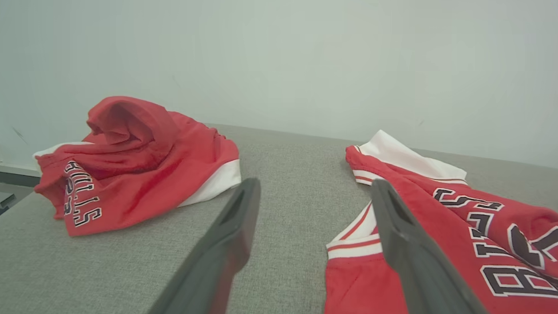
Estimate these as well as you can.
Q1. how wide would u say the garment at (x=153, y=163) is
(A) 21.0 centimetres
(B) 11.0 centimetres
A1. (B) 11.0 centimetres

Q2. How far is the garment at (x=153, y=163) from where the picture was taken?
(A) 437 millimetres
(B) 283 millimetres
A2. (B) 283 millimetres

